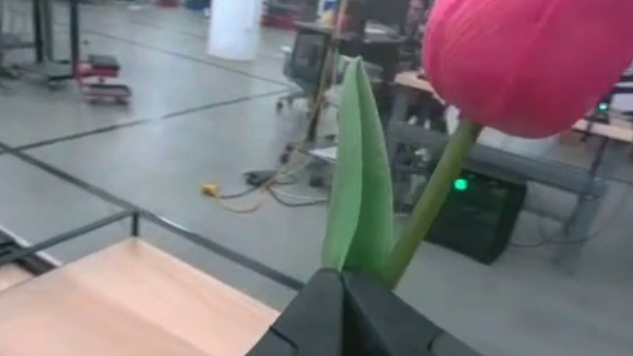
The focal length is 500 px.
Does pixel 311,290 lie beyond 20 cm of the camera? No
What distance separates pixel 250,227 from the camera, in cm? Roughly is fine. 263 cm
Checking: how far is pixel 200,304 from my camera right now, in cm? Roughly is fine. 46 cm
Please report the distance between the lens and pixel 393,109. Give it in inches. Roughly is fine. 127 in
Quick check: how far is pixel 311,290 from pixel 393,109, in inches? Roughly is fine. 127 in
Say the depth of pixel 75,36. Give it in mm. 4395 mm
